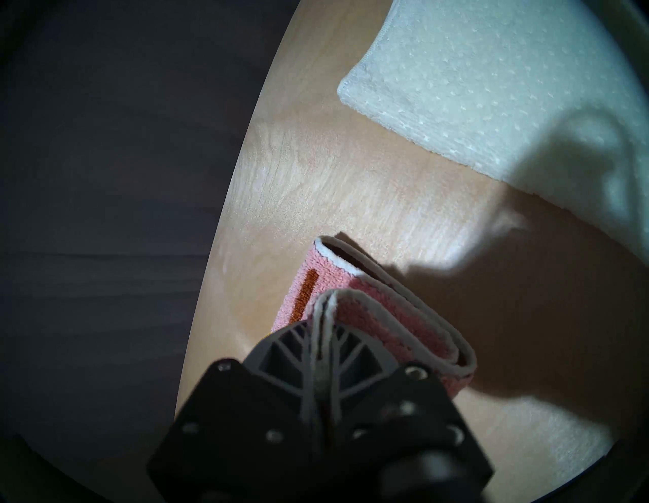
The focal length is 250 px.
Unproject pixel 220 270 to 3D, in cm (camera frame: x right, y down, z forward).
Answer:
(-12.5, 2.7, 30.3)

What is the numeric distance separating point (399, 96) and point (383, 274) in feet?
0.34

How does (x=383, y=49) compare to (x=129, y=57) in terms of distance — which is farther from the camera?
(x=129, y=57)

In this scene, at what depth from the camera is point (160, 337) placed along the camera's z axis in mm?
994

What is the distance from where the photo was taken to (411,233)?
143 mm

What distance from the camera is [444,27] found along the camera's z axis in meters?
0.11

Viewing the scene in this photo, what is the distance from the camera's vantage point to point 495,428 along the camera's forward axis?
0.11m

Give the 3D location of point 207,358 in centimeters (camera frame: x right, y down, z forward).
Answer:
(-16.2, 15.6, 33.4)

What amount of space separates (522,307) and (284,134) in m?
0.22

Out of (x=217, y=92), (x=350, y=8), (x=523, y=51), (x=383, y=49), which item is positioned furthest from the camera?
(x=217, y=92)

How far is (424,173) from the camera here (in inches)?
5.41

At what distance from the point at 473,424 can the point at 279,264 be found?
0.598 ft

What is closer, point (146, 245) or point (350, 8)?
point (350, 8)

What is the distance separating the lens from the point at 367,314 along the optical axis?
0.363ft

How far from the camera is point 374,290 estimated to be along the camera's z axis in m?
0.13

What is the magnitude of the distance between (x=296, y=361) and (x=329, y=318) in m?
0.03

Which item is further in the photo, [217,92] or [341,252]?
[217,92]

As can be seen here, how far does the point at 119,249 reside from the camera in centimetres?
71.4

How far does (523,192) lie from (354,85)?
11.3 centimetres

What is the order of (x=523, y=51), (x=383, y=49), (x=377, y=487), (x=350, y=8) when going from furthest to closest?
(x=350, y=8) → (x=383, y=49) → (x=523, y=51) → (x=377, y=487)

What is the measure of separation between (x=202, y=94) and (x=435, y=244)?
778 mm

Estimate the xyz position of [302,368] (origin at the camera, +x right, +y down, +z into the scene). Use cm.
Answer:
(-0.6, 3.9, 7.9)

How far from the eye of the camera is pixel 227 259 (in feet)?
0.95
